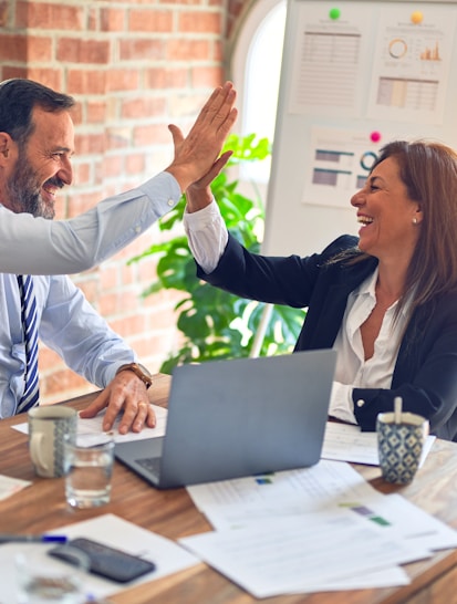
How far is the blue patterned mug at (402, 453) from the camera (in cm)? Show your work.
Edges: (402, 412), (402, 485)
Physical size across the view ≈ 10.7 cm
Size in pixels = 485 - 412 = 73 px
Focal length ≈ 1220 px
Depth = focal length * physical size / size in pixels = 1220 * 10.7 / 73 = 178.8 cm
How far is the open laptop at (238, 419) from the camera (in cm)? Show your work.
Edges: (114, 445), (327, 416)
Physical size across the view ≈ 30.5 cm
Size in pixels = sqrt((327 - 114)^2 + (445 - 416)^2) = 215 px
Depth = focal length * physical size / size in pixels = 1220 * 30.5 / 215 = 173.1 cm
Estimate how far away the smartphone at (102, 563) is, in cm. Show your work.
Edges: (61, 543), (147, 574)
Physical size across the view ≈ 10.9 cm
Size in pixels = sqrt((147 - 61)^2 + (574 - 543)^2) = 91 px
Depth = focal length * physical size / size in pixels = 1220 * 10.9 / 91 = 146.1 cm
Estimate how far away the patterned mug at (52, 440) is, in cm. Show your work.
Edges: (52, 405), (52, 478)
Physical size across the view ≈ 10.3 cm
Size in pixels = 478 - 405 = 73 px
Depth = focal length * physical size / size in pixels = 1220 * 10.3 / 73 = 172.1 cm
